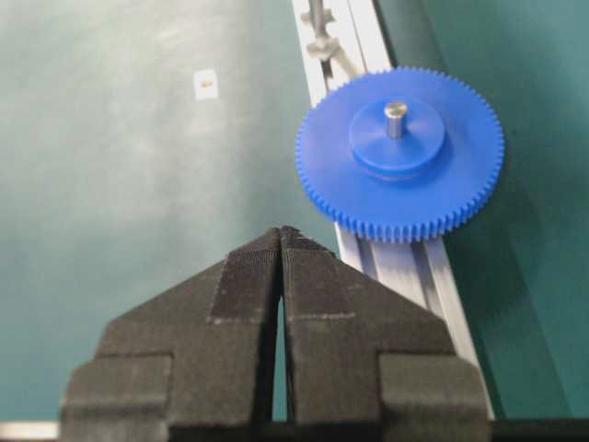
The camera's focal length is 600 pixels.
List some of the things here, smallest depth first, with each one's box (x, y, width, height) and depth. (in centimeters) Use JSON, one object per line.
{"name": "metal shaft", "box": [385, 102, 23, 37], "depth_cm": 32.1}
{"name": "blue plastic gear", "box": [295, 67, 209, 175], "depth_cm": 32.9}
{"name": "white square sticker", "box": [193, 69, 25, 31], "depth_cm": 46.8}

